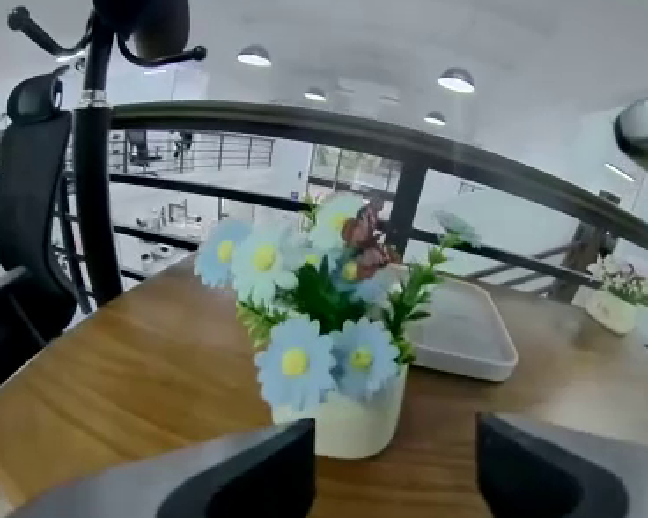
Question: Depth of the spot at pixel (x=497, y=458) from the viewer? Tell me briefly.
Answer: 54 mm or so.

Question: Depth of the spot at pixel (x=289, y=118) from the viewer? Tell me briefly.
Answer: 610 mm or so.

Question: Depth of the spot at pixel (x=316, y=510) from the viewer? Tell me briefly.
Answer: 133 mm or so.

